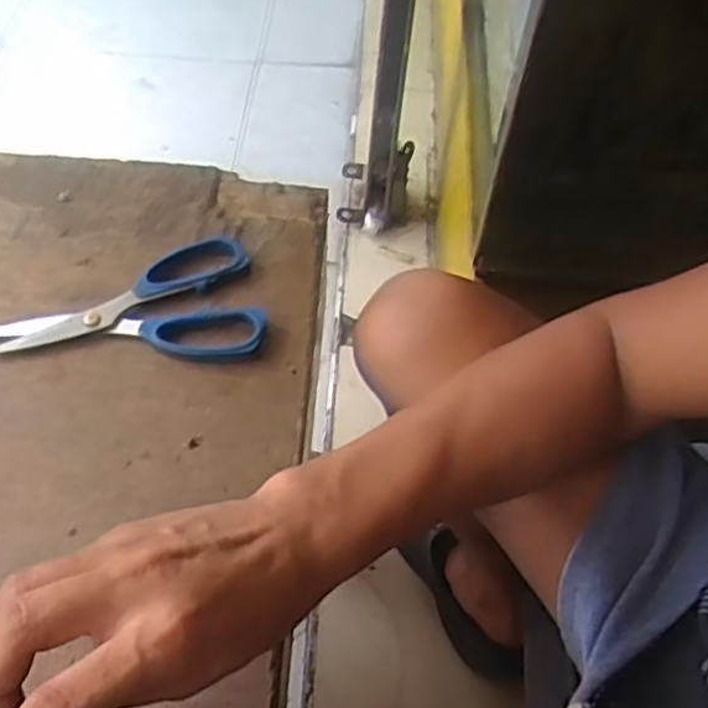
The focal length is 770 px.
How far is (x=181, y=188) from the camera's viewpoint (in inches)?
22.33

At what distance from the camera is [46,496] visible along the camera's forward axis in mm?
423

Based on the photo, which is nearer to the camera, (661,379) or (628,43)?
(661,379)

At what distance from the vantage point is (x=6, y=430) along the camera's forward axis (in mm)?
446

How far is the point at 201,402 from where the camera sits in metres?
0.461

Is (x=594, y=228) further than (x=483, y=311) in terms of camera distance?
Yes

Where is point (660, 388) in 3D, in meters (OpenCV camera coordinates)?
(0.158, 0.018, 0.408)

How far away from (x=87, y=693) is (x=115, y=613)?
1.10 inches

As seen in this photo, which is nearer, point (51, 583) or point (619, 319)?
point (51, 583)

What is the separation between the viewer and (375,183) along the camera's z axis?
3.882 ft

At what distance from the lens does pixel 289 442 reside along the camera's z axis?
45.3 cm

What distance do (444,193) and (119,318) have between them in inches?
28.73

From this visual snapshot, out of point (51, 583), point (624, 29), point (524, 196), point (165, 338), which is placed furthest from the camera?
point (524, 196)

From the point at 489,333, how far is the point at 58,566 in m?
0.301

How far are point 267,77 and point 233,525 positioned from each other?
5.251 feet

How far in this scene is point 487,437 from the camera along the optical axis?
404 mm

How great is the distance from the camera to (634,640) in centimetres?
48.6

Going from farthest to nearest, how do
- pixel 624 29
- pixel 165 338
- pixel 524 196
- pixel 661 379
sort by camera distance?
pixel 524 196
pixel 624 29
pixel 165 338
pixel 661 379

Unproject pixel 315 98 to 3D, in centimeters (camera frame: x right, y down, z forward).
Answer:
(-8.9, -57.7, 174.6)

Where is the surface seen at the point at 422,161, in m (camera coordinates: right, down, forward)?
(0.118, -0.334, 1.353)

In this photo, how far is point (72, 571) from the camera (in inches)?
10.99

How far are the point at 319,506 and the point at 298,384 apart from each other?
0.138 metres

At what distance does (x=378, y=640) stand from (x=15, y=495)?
1.768 ft
